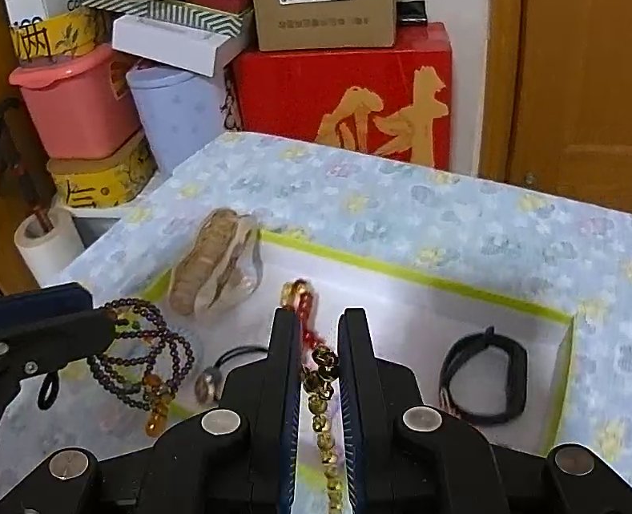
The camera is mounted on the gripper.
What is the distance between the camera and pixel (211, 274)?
0.334 m
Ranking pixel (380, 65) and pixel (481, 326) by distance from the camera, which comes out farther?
pixel (380, 65)
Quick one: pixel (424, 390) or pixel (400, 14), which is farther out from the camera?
pixel (400, 14)
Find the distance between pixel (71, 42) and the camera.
0.765 m
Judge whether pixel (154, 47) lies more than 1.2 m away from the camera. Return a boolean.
false
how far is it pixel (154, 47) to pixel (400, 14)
0.471 m
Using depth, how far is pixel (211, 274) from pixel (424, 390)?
0.161 m
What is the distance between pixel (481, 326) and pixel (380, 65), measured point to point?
0.610 m
